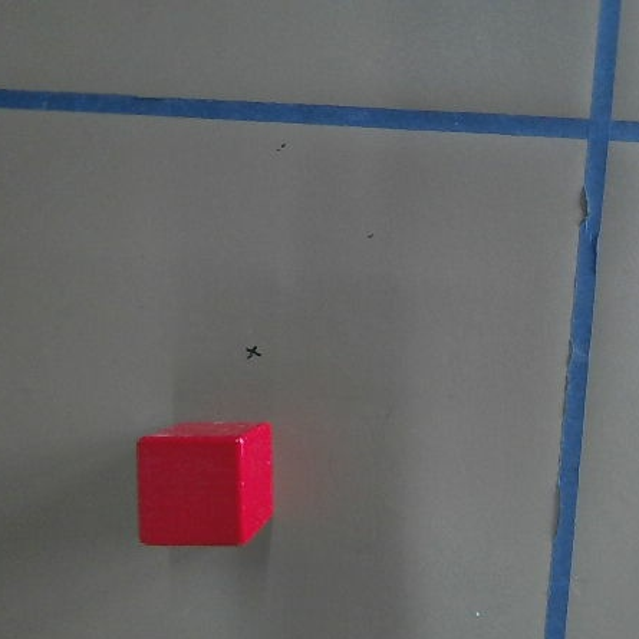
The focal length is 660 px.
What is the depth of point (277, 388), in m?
0.344
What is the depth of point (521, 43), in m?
0.331
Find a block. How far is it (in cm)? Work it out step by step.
Pixel: (203, 473)
Endpoints: (138, 483), (272, 483)
Size in the image = 272 - 138 = 134 px
Actual size ≈ 6.5 cm
Depth = focal length * actual size / size in the image = 660 * 6.5 / 134 = 32.0 cm
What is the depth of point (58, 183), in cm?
34.9
